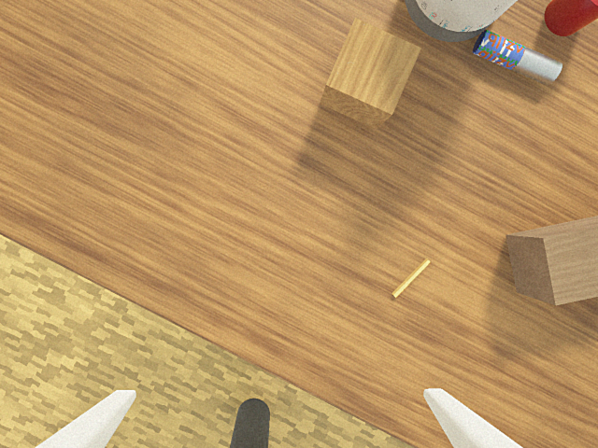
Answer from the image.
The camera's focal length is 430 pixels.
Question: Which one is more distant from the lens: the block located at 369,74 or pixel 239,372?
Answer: Pixel 239,372.

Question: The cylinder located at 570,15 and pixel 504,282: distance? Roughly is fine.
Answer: 0.16 meters.

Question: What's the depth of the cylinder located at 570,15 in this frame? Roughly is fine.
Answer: 0.25 meters.

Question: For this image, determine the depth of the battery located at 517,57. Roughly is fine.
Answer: 0.25 meters.

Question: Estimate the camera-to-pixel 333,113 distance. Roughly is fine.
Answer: 0.26 meters.

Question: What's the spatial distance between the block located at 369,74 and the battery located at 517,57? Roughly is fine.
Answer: 0.10 meters.

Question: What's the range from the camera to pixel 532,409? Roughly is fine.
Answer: 0.27 meters.

